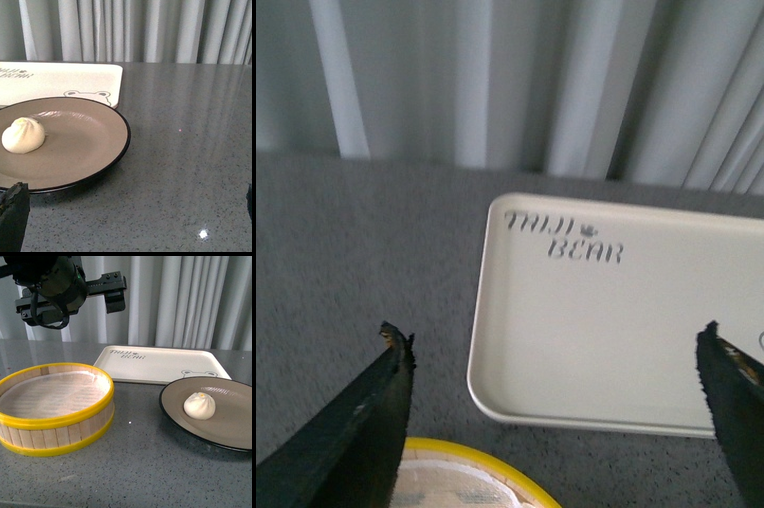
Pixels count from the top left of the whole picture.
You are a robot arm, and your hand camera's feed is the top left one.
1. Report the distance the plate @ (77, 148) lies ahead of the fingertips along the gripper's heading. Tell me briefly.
Around 9.3 in to go.
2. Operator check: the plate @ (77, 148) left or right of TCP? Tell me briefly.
Hmm, left.
